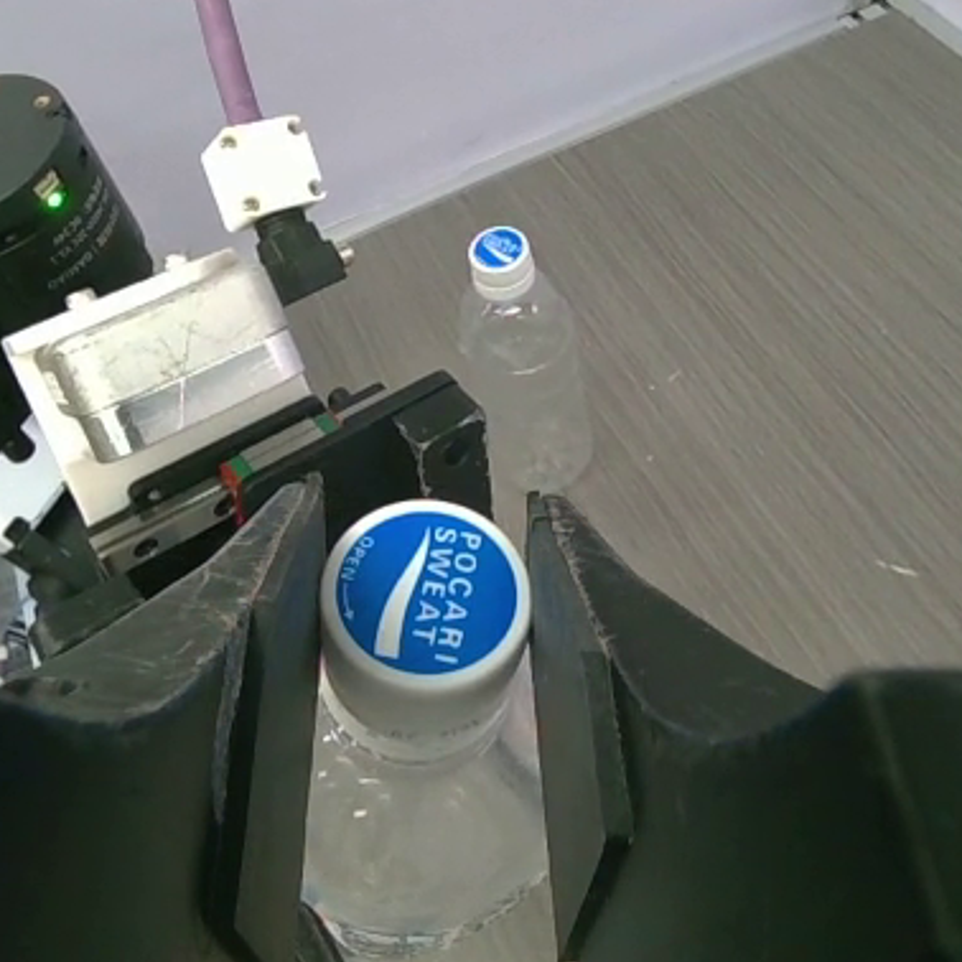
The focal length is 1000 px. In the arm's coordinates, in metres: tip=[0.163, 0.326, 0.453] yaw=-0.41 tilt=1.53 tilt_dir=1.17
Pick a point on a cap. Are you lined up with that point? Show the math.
Cap: pixel (426, 586)
Going straight down, the gripper lands at: (430, 513)
Gap right in the picture ≈ 0.002 m
Gap up in the picture ≈ -0.017 m
Picture right, in the arm's axes = (cos(yaw), sin(yaw)) = (cos(-0.41), sin(-0.41)) = (0.917, -0.399)
Picture up, in the arm's axes = (-sin(yaw), cos(yaw)) = (0.399, 0.917)
Move = gap right × picture right + gap up × picture up = 0.002 × (0.917, -0.399) + (-0.017) × (0.399, 0.917) = (-0.005, -0.016) m
Goal = tip + move = (0.163, 0.326) + (-0.005, -0.016) = (0.158, 0.310) m
Length of the move = √((-0.005)² + (-0.016)²) = 0.017 m
Lined up (within 0.02 m)? 0.017 < 0.02, so yes
